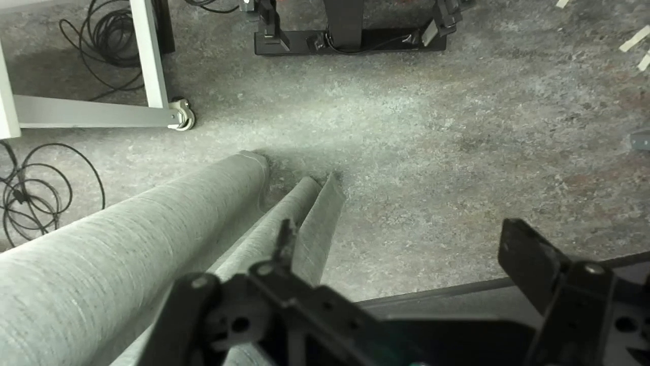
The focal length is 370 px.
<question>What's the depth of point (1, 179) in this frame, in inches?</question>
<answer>53.7 inches</answer>
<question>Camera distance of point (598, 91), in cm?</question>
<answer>114.6 centimeters</answer>
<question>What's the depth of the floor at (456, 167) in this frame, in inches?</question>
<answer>47.9 inches</answer>
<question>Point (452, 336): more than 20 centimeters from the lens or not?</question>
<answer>No</answer>
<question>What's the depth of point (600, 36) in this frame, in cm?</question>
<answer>112.2 centimeters</answer>
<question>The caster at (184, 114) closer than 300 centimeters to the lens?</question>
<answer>Yes</answer>
